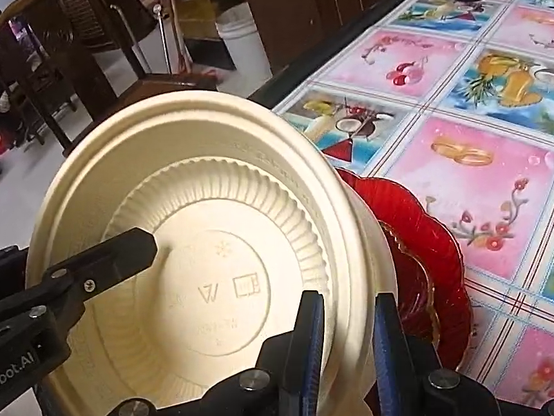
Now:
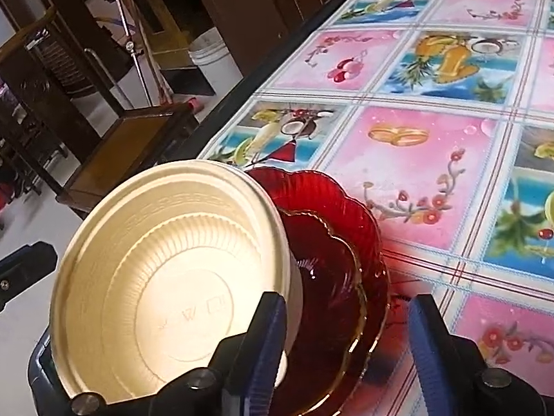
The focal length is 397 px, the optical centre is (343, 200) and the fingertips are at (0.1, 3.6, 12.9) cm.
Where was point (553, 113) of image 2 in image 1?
out of view
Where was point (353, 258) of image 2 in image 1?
[425, 277]
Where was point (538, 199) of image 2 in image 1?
out of view
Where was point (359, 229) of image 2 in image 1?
[432, 248]
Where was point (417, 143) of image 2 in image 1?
[481, 164]
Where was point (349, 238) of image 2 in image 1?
[421, 256]
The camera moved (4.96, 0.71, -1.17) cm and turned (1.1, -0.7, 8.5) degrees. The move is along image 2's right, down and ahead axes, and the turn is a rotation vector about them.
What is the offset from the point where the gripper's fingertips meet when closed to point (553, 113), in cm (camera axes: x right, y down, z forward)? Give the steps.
Match in image 1: out of view, so can't triangulate
Estimated depth: about 29.0 cm
Right of the camera: about 17.4 cm
Down from the camera: about -7.2 cm
From the fingertips = (right, down, depth) - fingertips = (17.4, -7.2, 29.0) - (0.1, 3.6, 12.9) = (17.3, -10.8, 16.1) cm
Would closing now pinch that exact spot? no
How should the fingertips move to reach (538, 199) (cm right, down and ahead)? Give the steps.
Match in image 1: out of view, so can't triangulate
Estimated depth: about 24.6 cm
Right of the camera: about 13.2 cm
Down from the camera: about -0.1 cm
From the fingertips = (right, down, depth) - fingertips = (13.2, -0.1, 24.6) - (0.1, 3.6, 12.9) = (13.1, -3.7, 11.7) cm
Would closing now pinch that exact spot? no
